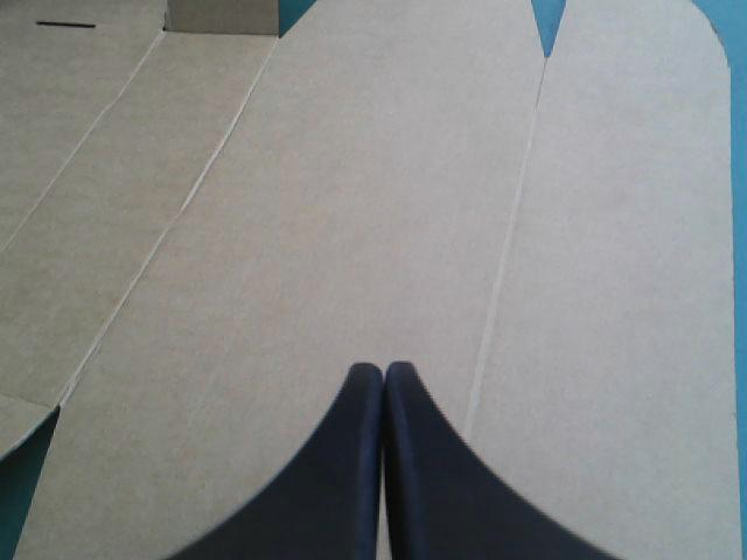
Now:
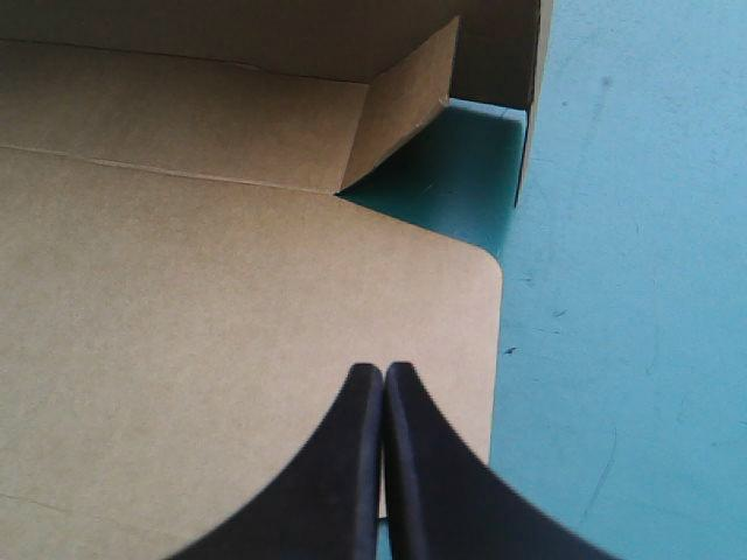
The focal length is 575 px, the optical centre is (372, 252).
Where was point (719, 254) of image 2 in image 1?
out of view
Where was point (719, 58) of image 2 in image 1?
out of view
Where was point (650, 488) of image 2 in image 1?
out of view
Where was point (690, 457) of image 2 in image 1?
out of view
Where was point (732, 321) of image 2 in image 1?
out of view
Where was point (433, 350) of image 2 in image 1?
hidden
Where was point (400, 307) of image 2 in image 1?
hidden
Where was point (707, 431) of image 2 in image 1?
out of view
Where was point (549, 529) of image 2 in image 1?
on the gripper
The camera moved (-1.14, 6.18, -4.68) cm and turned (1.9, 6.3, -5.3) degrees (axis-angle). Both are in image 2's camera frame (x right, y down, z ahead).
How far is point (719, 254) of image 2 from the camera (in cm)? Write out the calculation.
Same point in image 1: out of view, so can't triangulate
Depth ~ 30.6 cm
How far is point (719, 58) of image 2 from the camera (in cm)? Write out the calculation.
Same point in image 1: out of view, so can't triangulate
Depth ~ 39.8 cm
